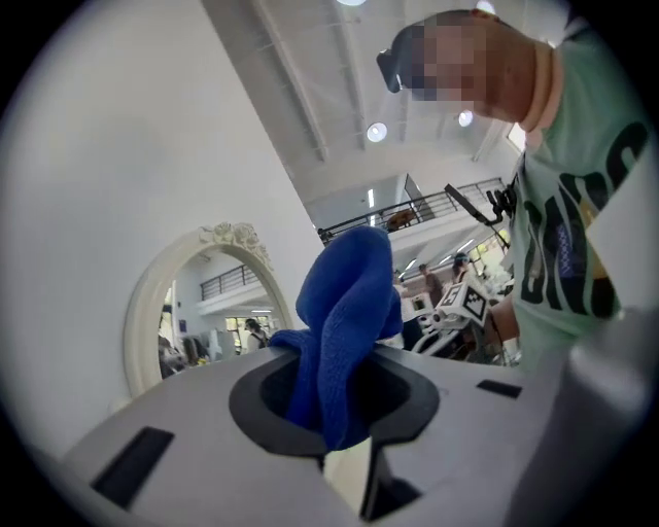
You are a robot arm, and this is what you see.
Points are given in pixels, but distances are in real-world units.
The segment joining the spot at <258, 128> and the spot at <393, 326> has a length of 1526 millimeters.
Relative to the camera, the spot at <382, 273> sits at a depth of 92 millimeters.
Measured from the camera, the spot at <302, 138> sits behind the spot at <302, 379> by 3965 millimeters.
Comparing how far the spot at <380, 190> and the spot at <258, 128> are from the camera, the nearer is the spot at <258, 128>.
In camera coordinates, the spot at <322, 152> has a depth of 4513 millimeters.
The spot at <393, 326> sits 99 millimeters from the camera.
